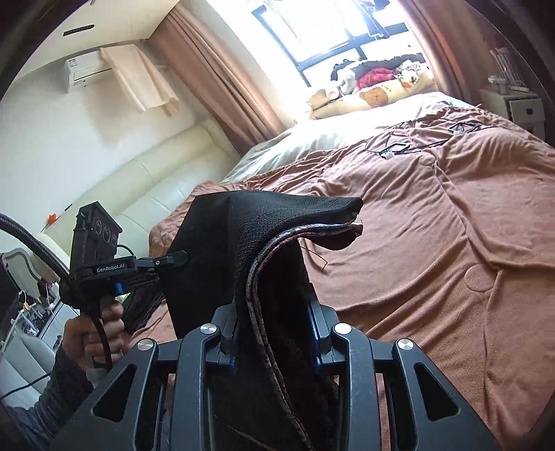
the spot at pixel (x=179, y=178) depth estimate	54 inches
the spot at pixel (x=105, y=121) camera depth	35 inches
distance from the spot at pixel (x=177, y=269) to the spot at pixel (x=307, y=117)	64 inches
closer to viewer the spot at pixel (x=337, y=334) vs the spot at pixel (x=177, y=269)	The spot at pixel (x=337, y=334)
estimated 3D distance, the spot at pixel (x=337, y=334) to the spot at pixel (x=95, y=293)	9 inches
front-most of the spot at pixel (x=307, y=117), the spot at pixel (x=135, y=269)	The spot at pixel (x=135, y=269)
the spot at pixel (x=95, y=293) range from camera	6 inches
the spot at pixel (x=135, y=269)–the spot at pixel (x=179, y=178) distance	54 inches
